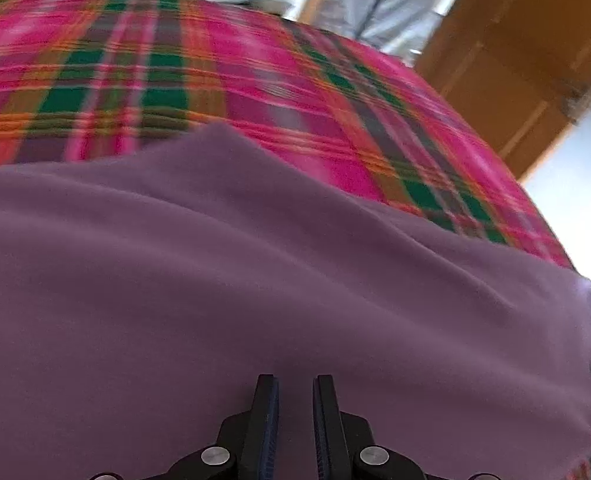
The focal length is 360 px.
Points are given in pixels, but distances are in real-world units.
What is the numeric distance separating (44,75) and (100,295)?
22.6 cm

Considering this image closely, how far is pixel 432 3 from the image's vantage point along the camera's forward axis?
5.280 feet

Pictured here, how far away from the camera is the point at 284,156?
24.5 cm

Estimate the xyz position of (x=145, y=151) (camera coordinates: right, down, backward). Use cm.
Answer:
(-8.4, -5.2, -18.8)

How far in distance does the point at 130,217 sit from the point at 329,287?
0.096 metres

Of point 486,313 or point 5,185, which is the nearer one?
point 5,185

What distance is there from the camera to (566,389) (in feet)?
0.619

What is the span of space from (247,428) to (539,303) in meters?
0.258

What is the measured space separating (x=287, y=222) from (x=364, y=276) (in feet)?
0.159

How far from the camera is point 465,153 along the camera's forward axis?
425mm

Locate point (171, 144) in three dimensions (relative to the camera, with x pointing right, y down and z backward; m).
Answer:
(-0.071, -0.057, -0.198)

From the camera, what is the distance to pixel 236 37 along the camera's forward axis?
39.2 centimetres

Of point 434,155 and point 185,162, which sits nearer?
point 185,162

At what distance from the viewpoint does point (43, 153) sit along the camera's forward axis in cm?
17.0

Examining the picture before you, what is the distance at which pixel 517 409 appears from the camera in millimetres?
156

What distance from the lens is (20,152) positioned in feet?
0.538

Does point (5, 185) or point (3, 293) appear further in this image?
point (5, 185)

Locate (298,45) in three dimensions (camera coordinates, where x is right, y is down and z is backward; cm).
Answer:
(0.4, -27.3, -45.4)

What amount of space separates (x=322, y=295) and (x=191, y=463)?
0.337 ft

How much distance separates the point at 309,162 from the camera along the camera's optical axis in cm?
25.1

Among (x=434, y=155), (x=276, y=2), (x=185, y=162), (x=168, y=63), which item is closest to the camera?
(x=185, y=162)

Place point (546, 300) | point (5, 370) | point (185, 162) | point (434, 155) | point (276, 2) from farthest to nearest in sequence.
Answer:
point (276, 2), point (434, 155), point (546, 300), point (185, 162), point (5, 370)

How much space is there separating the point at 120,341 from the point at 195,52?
309 mm
